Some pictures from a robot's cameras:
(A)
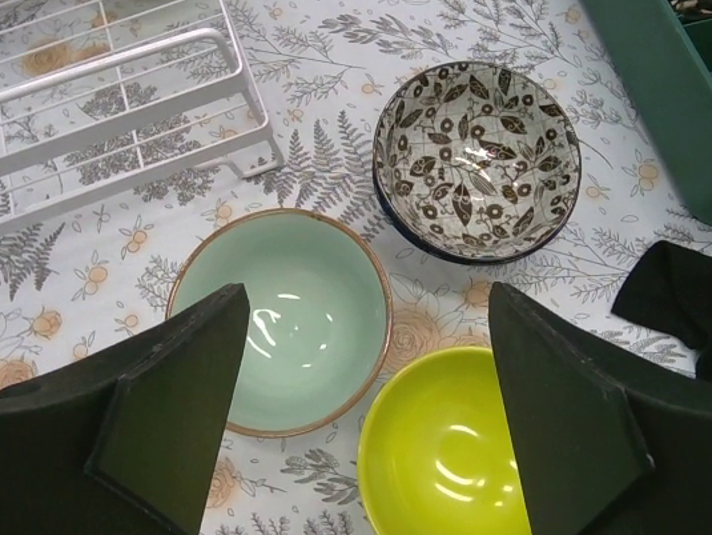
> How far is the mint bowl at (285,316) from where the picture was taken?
Its depth is about 0.322 m.
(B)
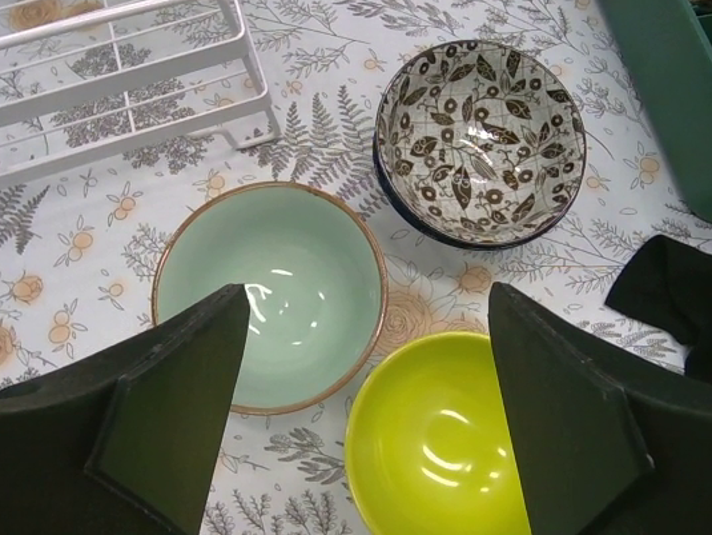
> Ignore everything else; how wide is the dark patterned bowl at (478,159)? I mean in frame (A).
Around 0.117 m across.
